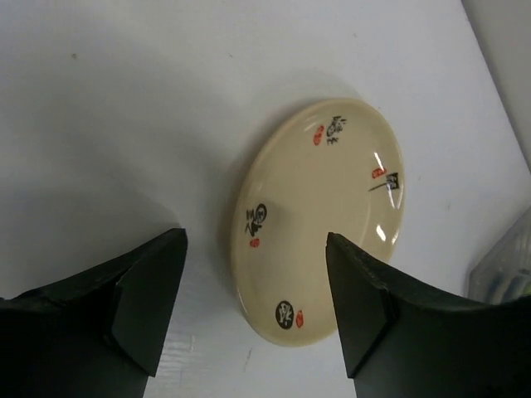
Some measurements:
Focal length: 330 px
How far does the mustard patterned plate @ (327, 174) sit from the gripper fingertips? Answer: 0.077 metres in a straight line.
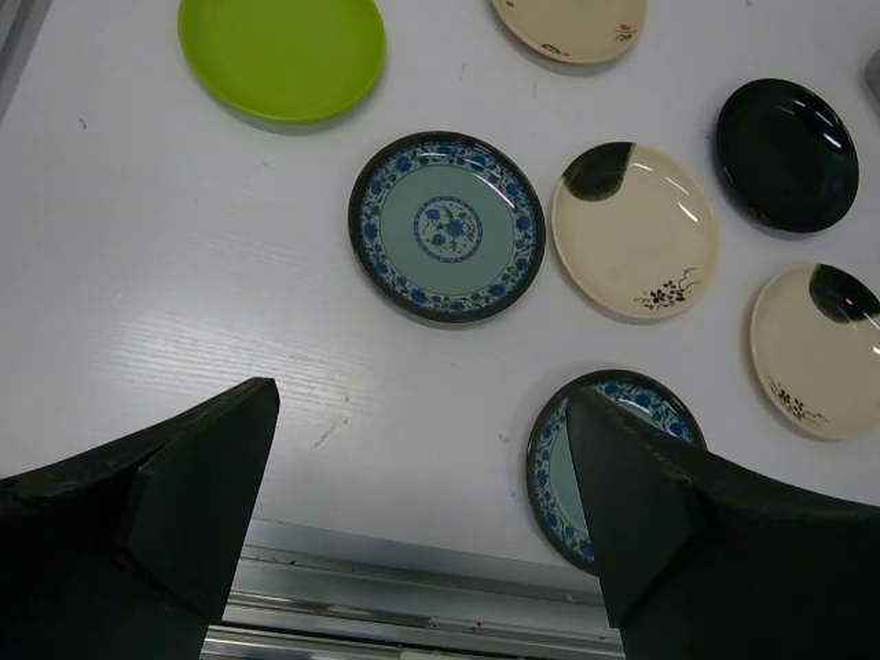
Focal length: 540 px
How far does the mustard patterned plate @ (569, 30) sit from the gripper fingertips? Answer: 0.447 metres in a straight line.
